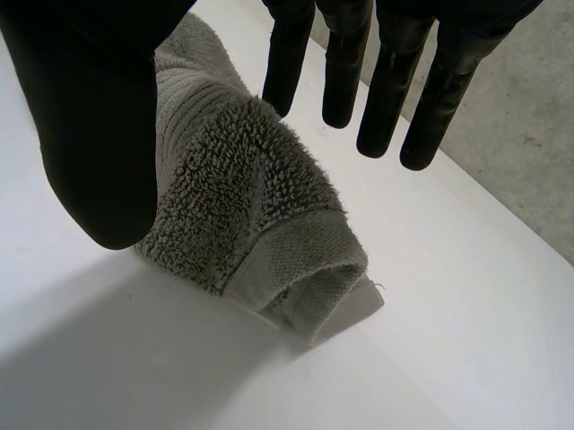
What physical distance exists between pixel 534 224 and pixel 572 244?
0.07 metres

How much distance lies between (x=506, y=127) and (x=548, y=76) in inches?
3.67

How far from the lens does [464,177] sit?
0.64 m

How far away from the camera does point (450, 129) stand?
654 mm

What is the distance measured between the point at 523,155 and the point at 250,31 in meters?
0.52

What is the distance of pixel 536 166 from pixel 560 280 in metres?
0.20

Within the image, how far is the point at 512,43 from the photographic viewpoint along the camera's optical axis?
566mm

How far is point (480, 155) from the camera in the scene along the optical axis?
0.65 m

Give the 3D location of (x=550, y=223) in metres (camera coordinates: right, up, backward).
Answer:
(0.477, -0.020, -0.627)

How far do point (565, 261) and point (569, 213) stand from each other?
85mm

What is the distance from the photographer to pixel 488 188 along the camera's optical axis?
0.65m

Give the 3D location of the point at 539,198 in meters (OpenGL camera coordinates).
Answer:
(0.454, 0.024, -0.621)

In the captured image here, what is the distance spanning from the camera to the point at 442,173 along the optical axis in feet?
1.98

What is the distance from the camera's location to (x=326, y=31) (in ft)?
2.32

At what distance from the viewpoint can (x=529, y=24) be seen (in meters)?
0.55

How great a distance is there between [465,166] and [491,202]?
82 millimetres

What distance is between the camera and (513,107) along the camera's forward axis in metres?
0.60

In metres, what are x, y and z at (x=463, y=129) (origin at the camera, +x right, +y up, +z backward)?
(0.330, 0.152, -0.645)
